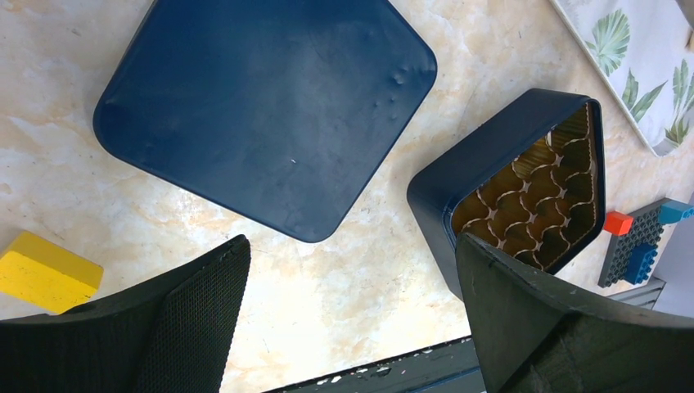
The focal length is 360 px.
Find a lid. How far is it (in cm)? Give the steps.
Position in the image: (263, 106)
Endpoints: (139, 27), (394, 144)
Size in the image = √((394 - 139)² + (144 - 27)²) = 281 px
True size ≈ 18.9 cm
Distance = focal length × true size / size in the image = 360 × 18.9 / 281 = 24.2 cm
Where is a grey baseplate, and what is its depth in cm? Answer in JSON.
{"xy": [634, 250], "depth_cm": 56.5}
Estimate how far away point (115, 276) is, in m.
0.246
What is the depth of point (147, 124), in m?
0.213
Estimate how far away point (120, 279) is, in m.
0.248
